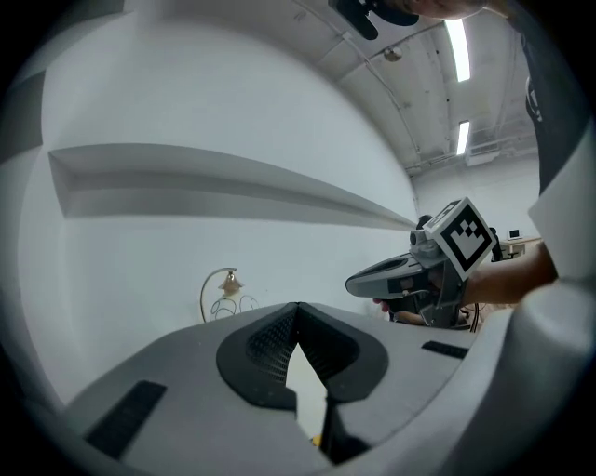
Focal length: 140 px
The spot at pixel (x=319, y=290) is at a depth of 71.2 cm.
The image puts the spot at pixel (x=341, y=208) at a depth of 93.6 cm.
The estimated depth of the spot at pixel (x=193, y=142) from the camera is 28.5 cm.
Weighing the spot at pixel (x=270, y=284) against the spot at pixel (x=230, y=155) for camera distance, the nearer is the spot at pixel (x=230, y=155).
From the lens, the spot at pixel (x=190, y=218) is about 40.3 cm away.
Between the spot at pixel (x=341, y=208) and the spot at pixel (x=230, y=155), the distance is 76.7 cm.
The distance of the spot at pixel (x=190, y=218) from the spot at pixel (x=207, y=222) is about 5.9 cm.
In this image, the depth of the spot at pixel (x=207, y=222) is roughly 43.7 cm.
